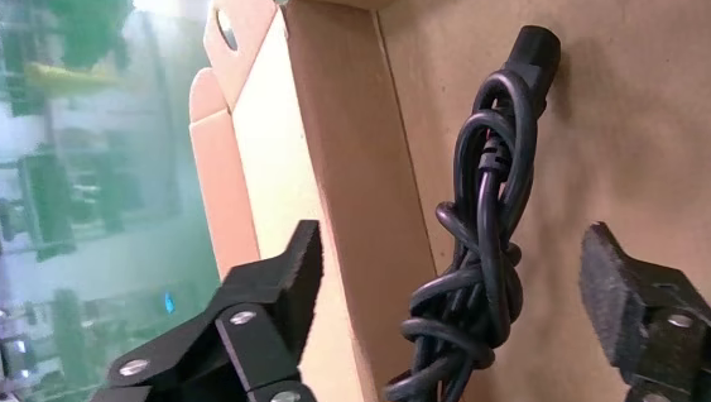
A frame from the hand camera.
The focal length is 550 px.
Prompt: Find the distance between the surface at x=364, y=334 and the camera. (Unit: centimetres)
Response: Maybe 24.9 centimetres.

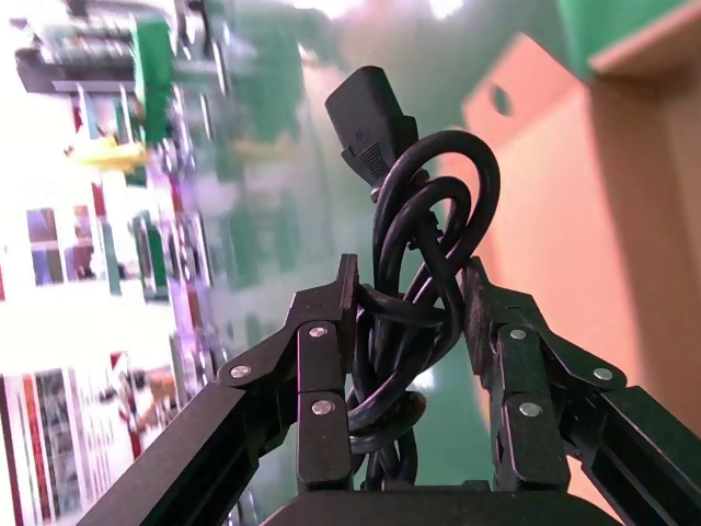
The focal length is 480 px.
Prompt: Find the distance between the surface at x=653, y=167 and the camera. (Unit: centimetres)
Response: Maybe 27.5 centimetres.

